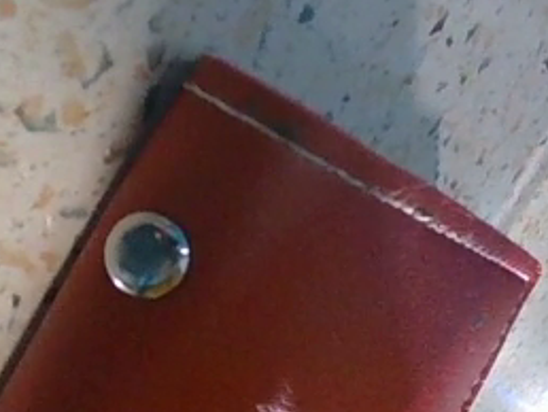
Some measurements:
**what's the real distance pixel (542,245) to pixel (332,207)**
11.3 cm.

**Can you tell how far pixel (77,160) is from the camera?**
6.7 cm.

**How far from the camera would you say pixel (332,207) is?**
7.8 cm.

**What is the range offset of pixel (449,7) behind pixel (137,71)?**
3.2 cm.

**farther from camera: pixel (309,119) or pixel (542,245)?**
Pixel (542,245).

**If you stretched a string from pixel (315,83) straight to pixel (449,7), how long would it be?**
2.4 cm.

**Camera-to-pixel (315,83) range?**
8.6 cm.

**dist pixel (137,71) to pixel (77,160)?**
0.9 cm.

